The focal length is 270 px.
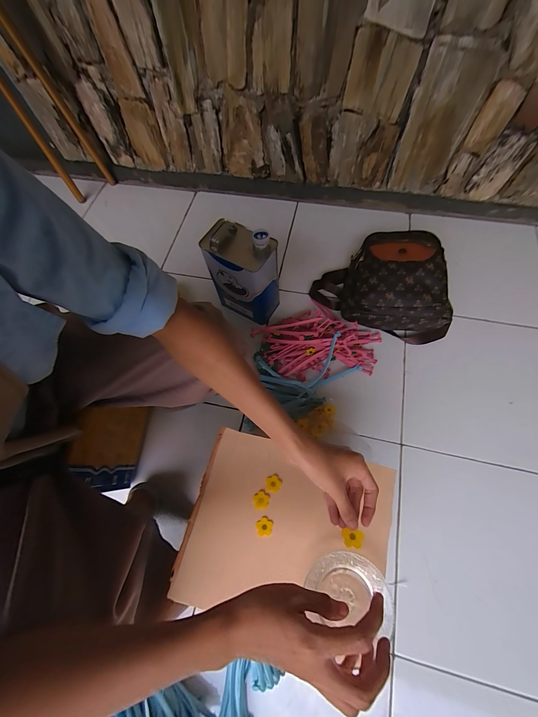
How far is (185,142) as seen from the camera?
2.835 feet

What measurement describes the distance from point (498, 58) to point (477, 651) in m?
1.20

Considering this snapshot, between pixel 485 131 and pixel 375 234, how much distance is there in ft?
1.19

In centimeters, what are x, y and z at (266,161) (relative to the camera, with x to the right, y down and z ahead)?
(-0.8, -64.3, 86.9)

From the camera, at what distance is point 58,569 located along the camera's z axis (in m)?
0.29

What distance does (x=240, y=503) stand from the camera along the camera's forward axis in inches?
15.88

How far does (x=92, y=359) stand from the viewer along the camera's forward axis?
377mm

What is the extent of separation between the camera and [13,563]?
275 millimetres

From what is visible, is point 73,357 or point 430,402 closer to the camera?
point 73,357

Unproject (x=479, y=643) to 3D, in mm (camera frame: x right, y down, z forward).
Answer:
(397, 538, 503)

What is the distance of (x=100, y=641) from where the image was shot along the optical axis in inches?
8.79

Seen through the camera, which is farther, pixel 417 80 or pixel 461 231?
pixel 461 231

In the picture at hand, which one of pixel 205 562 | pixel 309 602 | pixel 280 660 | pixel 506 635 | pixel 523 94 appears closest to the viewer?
pixel 280 660

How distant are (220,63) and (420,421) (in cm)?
104.8

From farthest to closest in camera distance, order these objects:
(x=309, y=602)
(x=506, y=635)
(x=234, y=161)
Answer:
(x=234, y=161) > (x=506, y=635) > (x=309, y=602)

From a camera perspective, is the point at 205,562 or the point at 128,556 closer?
the point at 128,556

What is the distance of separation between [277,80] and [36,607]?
1.07m

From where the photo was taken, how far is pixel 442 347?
0.72 meters

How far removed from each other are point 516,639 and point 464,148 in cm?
112.8

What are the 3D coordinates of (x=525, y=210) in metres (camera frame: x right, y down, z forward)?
(0.791, -0.457, 0.821)

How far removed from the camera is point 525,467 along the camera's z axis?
607 millimetres

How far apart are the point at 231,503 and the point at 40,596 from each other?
21.9 centimetres

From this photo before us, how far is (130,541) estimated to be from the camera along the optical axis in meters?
0.34
